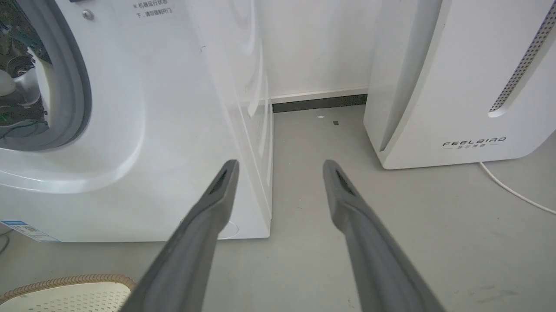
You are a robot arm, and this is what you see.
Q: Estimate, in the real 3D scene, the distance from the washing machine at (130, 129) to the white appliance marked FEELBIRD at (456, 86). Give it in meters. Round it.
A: 0.53 m
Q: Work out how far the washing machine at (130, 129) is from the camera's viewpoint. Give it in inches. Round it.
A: 11 in
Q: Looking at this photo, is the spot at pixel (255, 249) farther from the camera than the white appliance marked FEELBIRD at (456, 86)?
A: yes
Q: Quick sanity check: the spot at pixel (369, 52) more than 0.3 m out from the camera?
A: yes
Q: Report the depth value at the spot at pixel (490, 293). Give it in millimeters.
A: 363 mm
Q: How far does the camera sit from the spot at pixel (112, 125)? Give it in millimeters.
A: 271 mm
